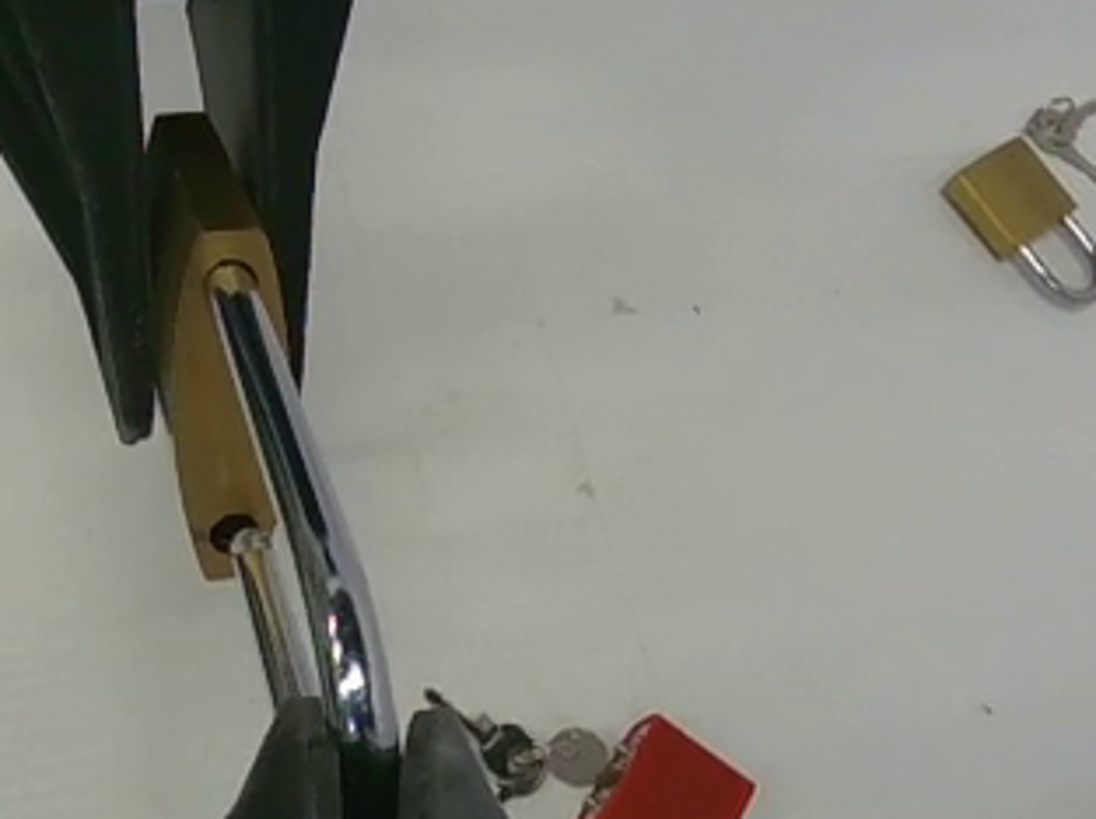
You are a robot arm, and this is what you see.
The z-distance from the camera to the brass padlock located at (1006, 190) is 17.4 in.
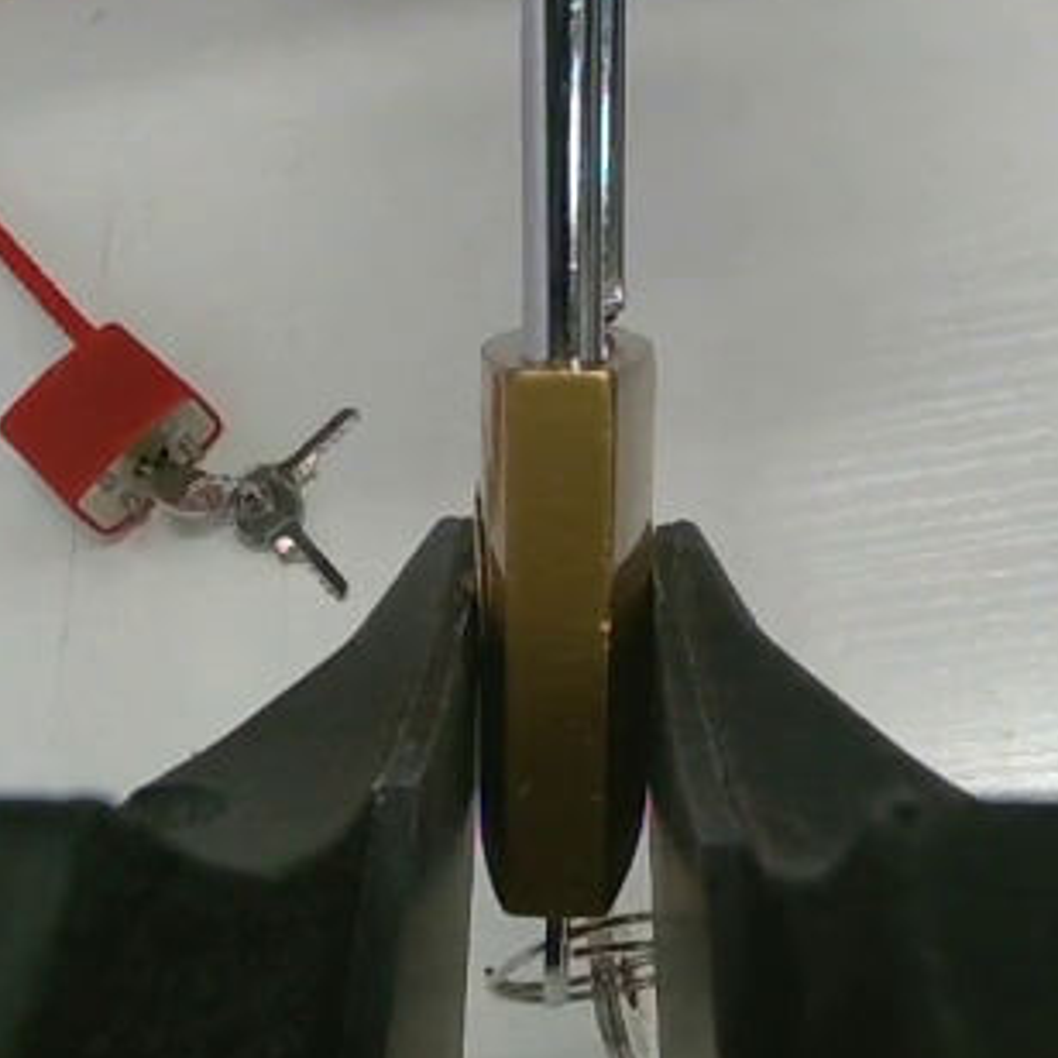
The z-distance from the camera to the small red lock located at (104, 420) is 10.5 in.
